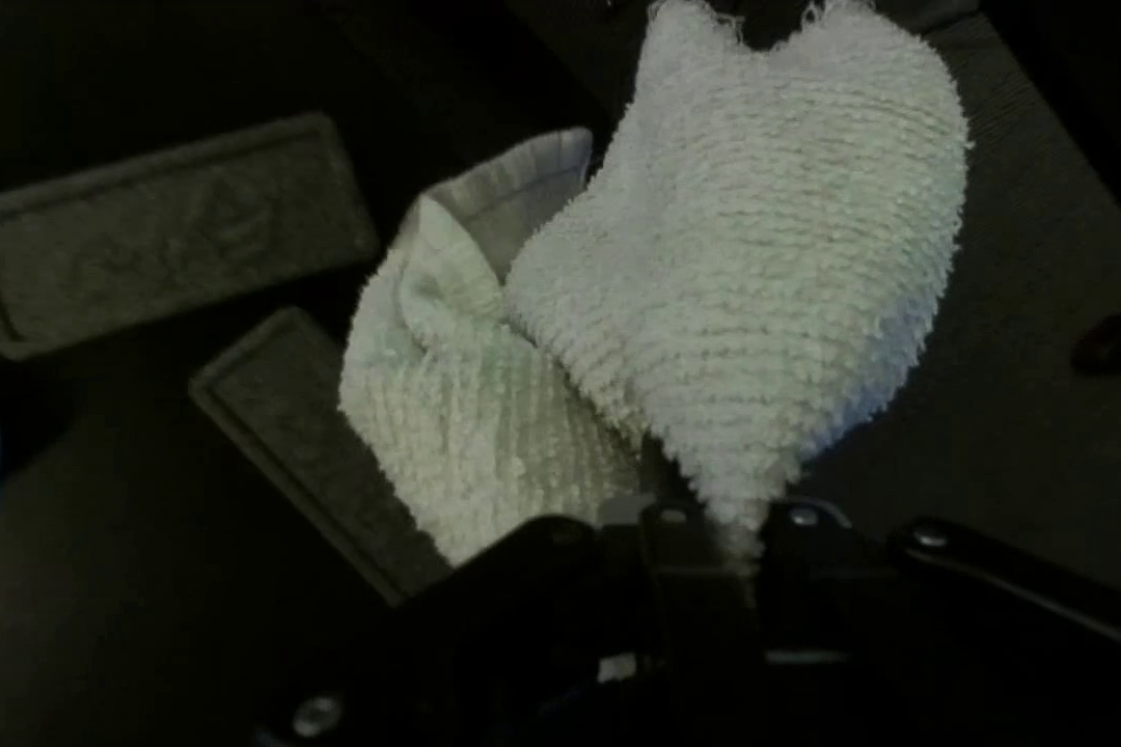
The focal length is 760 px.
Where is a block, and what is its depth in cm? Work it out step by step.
Location: (164, 239)
Opposite edges: (136, 157), (180, 312)
Size in pixels = sqrt((180 - 136)**2 + (312 - 157)**2) = 161 px
Actual size ~ 5.5 cm
Depth = focal length * actual size / size in pixels = 760 * 5.5 / 161 = 26.0 cm
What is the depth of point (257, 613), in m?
0.31
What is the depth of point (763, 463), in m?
0.13
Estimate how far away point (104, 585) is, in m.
0.29
